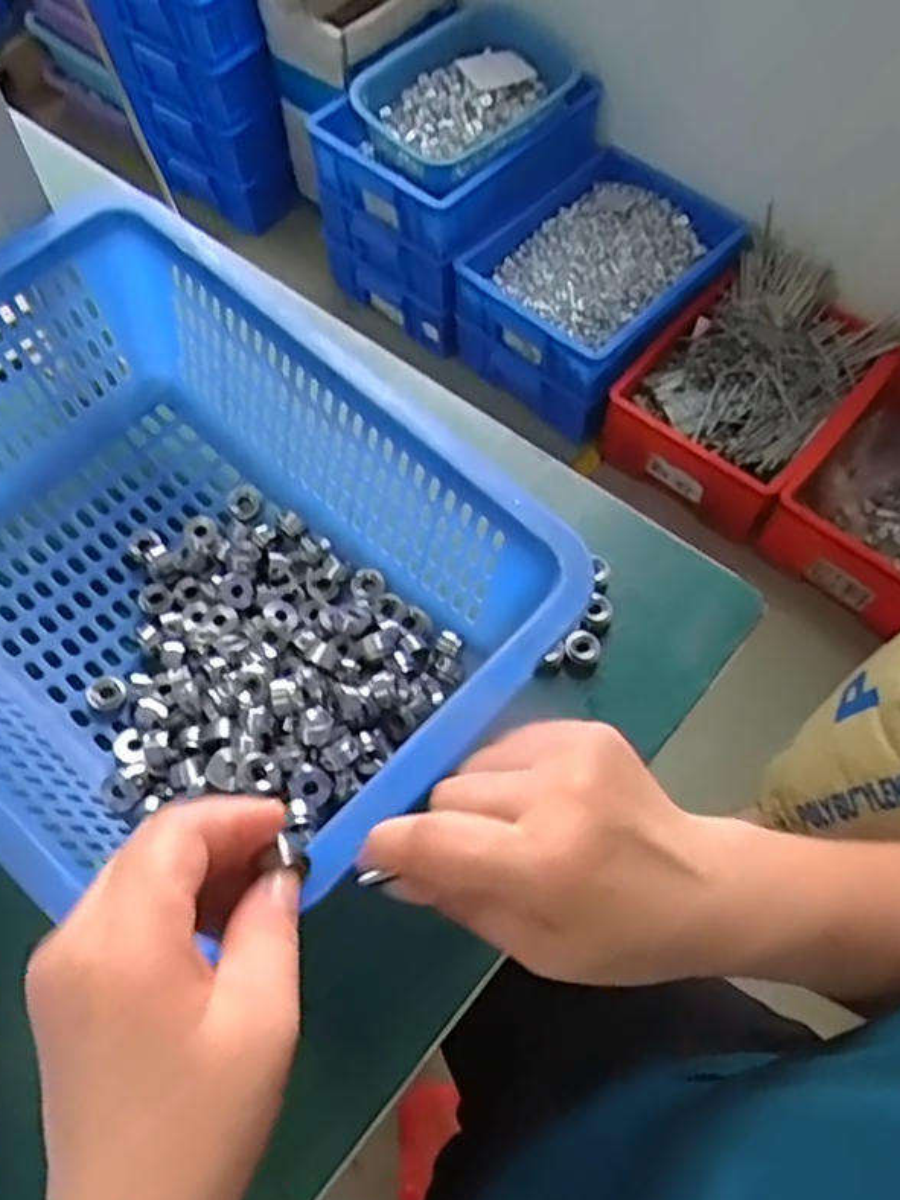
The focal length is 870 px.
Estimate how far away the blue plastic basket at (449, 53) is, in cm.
148.7
